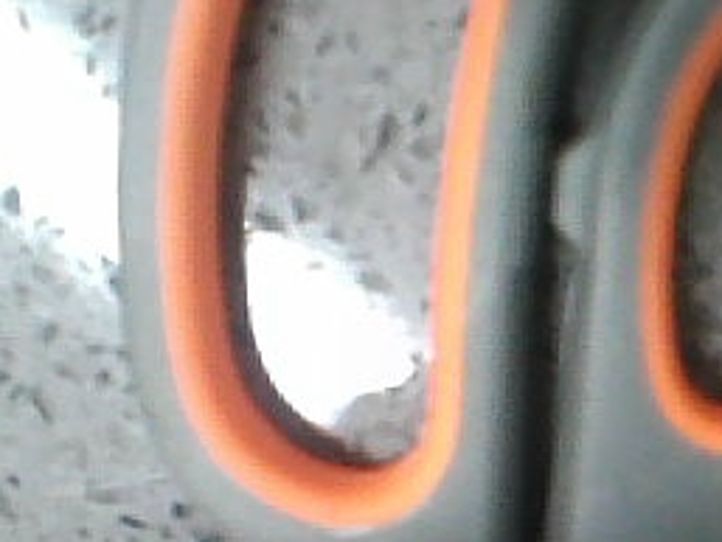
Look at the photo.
> 7 cm — is the point at 706,374 closer than that to the camera?
nope
> Camera distance of the point at 450,259?
~11.0 cm
> The point at 459,509 is how far from the camera?
~11.1 cm
> Guess how far the point at 217,321 is from the lens.
~11.7 cm
> Distance, the point at 706,374 to the point at 450,259?
~2.6 cm
> Next, the distance between the point at 217,321 and the point at 459,509.
~2.6 cm
